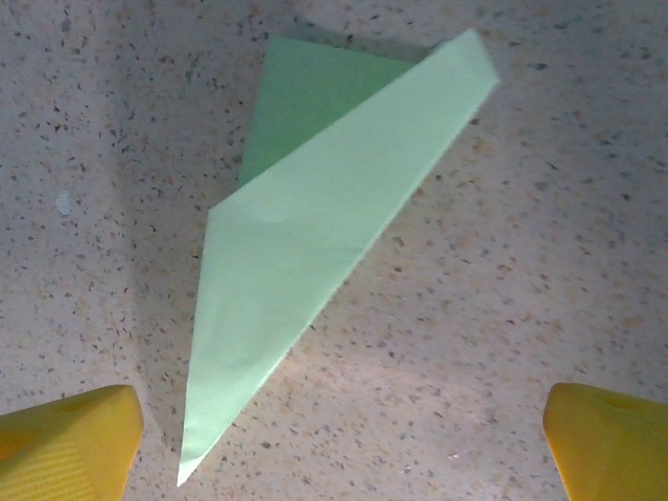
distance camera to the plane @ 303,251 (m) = 0.147
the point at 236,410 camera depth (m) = 0.178
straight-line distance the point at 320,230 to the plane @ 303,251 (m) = 0.010
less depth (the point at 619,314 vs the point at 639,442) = point at 639,442
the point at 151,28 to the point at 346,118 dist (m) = 0.086
